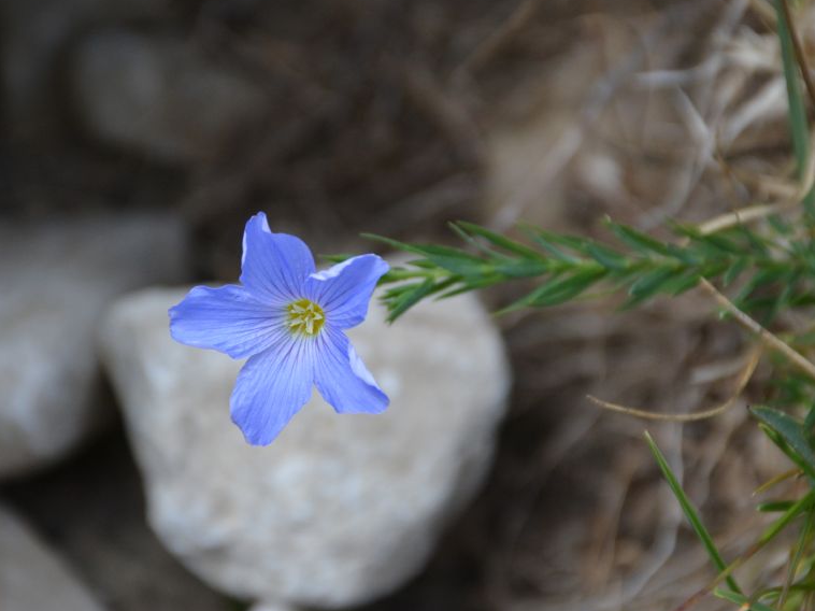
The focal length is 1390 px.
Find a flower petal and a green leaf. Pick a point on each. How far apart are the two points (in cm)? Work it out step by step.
Flower petal: at (227, 321), depth: about 17.6 cm
Green leaf: at (697, 523), depth: about 17.8 cm
Offset across the image: about 6.5 cm
Depth offset = 17.8 - 17.6 = 0.2 cm
Straight-line distance = sqrt(offset across the image^2 + depth offset^2) = sqrt(6.5^2 + 0.2^2) = 6.5 cm
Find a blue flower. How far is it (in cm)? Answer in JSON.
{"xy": [285, 330], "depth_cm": 18.4}
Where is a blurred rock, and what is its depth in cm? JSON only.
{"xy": [318, 464], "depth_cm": 24.3}
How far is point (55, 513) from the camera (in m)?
0.27
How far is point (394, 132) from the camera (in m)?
0.30
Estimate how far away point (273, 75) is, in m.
0.31
